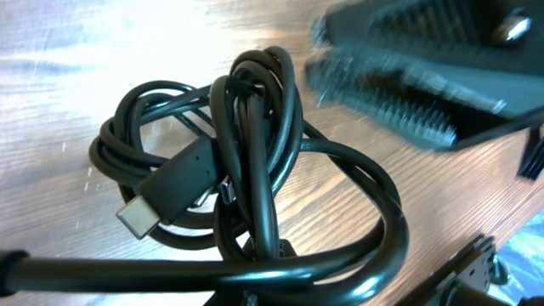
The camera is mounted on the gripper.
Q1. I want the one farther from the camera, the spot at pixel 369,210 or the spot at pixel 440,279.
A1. the spot at pixel 440,279

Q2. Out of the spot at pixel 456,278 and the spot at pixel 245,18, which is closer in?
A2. the spot at pixel 245,18

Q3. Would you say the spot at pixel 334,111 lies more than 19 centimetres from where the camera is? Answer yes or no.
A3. yes

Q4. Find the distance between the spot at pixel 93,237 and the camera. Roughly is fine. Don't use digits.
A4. twenty centimetres

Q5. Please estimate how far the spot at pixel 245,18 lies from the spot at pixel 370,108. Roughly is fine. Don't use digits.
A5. seventeen centimetres

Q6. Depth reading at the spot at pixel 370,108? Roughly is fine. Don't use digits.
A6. twelve centimetres

